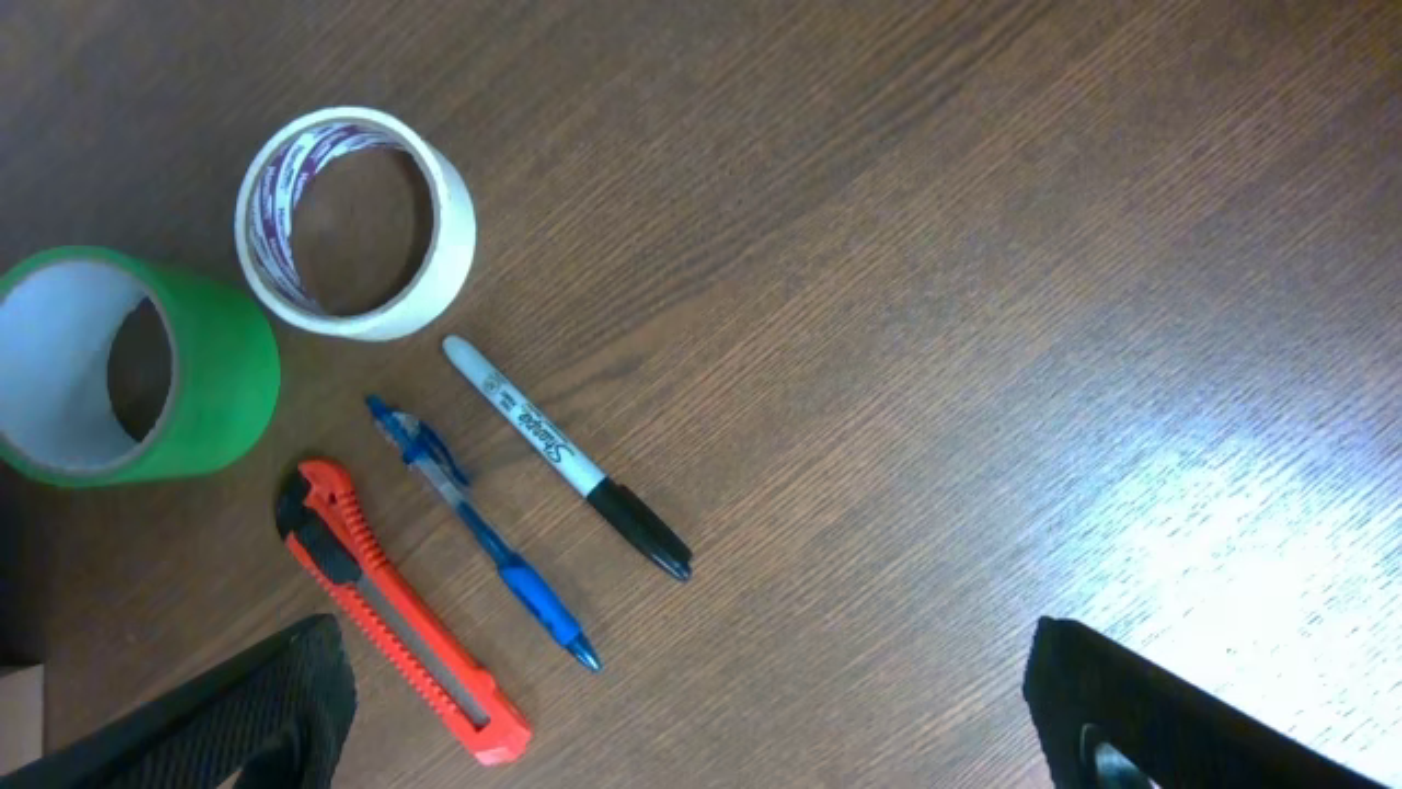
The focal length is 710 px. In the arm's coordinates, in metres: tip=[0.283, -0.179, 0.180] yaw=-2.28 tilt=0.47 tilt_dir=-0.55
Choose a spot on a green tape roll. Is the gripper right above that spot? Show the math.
Green tape roll: at (75, 288)
Spot straight below the gripper: (737, 498)
Offset right in the image ≈ -0.258 m
Offset up in the image ≈ 0.083 m
Image right, in the arm's axes = (cos(yaw), sin(yaw)) = (cos(-2.28), sin(-2.28)) = (-0.651, -0.759)
Image up, in the arm's axes = (-sin(yaw), cos(yaw)) = (0.759, -0.651)
Move = offset right * image right + offset up * image up = -0.258 * (-0.651, -0.759) + 0.083 * (0.759, -0.651) = (0.231, 0.142) m
Target = tip + move = (0.283, -0.179) + (0.231, 0.142) = (0.514, -0.037) m
Distance to move = sqrt(0.231^2 + 0.142^2) = 0.271 m
Lined up (within 0.02 m)? 0.271 >= 0.02, so no
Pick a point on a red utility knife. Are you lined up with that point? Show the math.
Red utility knife: at (323, 529)
Spot straight below the gripper: (737, 498)
Offset right in the image ≈ -0.169 m
Offset up in the image ≈ -0.013 m
Image right, in the arm's axes = (cos(yaw), sin(yaw)) = (cos(-2.28), sin(-2.28)) = (-0.651, -0.759)
Image up, in the arm's axes = (-sin(yaw), cos(yaw)) = (0.759, -0.651)
Move = offset right * image right + offset up * image up = -0.169 * (-0.651, -0.759) + (-0.013) * (0.759, -0.651) = (0.100, 0.137) m
Target = tip + move = (0.283, -0.179) + (0.100, 0.137) = (0.383, -0.042) m
Distance to move = sqrt(0.100^2 + 0.137^2) = 0.170 m
Lined up (within 0.02 m)? 0.170 >= 0.02, so no
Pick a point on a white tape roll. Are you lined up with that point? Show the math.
White tape roll: at (334, 132)
Spot straight below the gripper: (737, 498)
Offset right in the image ≈ -0.164 m
Offset up in the image ≈ 0.148 m
Image right, in the arm's axes = (cos(yaw), sin(yaw)) = (cos(-2.28), sin(-2.28)) = (-0.651, -0.759)
Image up, in the arm's axes = (-sin(yaw), cos(yaw)) = (0.759, -0.651)
Move = offset right * image right + offset up * image up = -0.164 * (-0.651, -0.759) + 0.148 * (0.759, -0.651) = (0.219, 0.028) m
Target = tip + move = (0.283, -0.179) + (0.219, 0.028) = (0.502, -0.151) m
Distance to move = sqrt(0.219^2 + 0.028^2) = 0.221 m
Lined up (within 0.02 m)? 0.221 >= 0.02, so no
